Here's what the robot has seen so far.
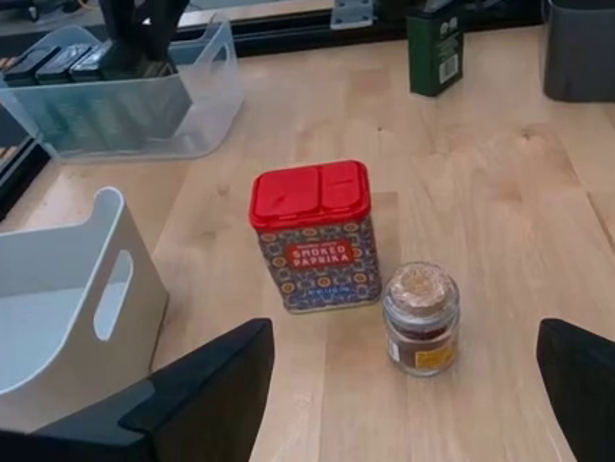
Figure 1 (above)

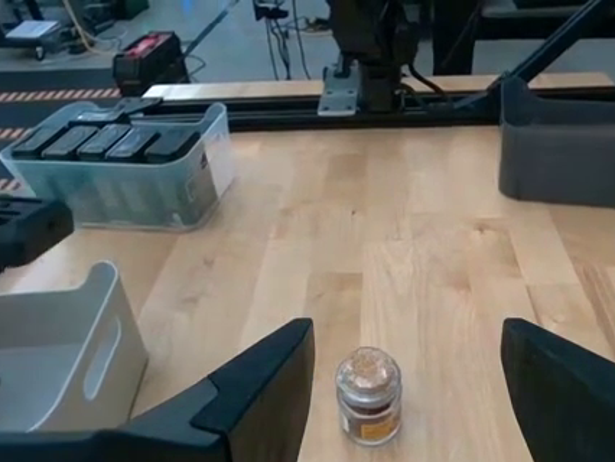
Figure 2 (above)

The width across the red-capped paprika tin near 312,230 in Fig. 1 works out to 2.4 in.
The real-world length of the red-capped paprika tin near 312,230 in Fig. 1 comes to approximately 3.6 in.
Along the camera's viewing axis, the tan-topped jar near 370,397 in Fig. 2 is 10.5 in out.
